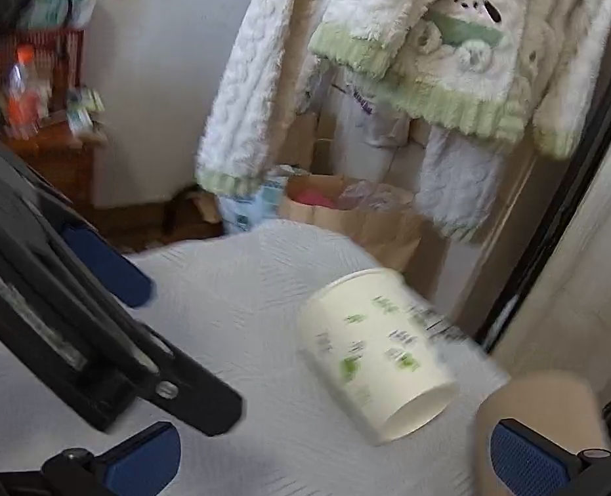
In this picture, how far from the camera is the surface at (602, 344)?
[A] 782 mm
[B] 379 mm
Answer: A
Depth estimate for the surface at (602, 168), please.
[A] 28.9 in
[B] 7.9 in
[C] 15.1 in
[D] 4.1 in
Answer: A
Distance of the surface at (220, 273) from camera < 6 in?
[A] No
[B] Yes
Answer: A
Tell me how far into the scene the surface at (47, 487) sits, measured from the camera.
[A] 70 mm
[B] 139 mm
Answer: A
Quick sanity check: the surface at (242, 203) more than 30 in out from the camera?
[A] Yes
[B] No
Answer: A
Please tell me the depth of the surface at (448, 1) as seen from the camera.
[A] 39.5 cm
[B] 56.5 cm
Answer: B
